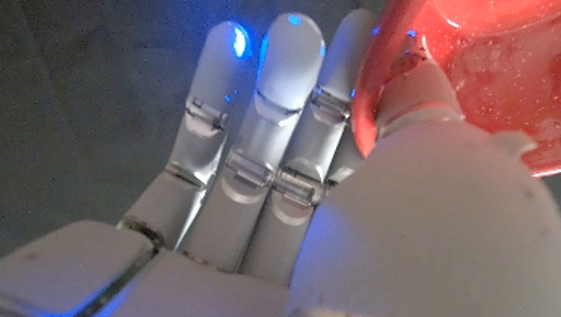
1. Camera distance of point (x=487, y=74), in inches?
Looks like 6.1 inches.
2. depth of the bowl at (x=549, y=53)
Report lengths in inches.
The camera is 6.0 inches from the bowl at (x=549, y=53).
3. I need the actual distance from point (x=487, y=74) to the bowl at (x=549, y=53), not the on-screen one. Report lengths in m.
Around 0.026 metres, point to point.
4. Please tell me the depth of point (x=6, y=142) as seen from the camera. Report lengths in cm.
Roughly 46.7 centimetres from the viewpoint.
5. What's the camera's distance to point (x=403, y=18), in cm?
Around 8.4 centimetres.
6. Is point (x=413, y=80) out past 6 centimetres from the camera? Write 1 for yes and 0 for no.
1
